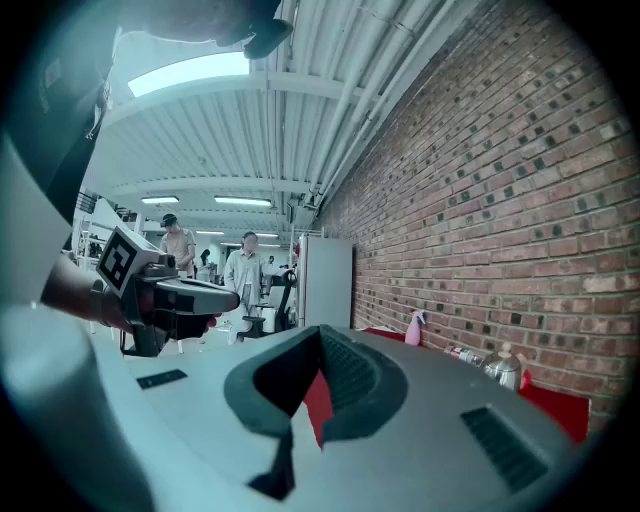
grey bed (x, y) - not in frame
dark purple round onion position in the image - no dark purple round onion in this image
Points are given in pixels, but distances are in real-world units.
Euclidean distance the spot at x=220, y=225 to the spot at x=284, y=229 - 6.8 ft
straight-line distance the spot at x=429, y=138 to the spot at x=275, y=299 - 8.3 ft
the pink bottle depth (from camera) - 2.3 ft
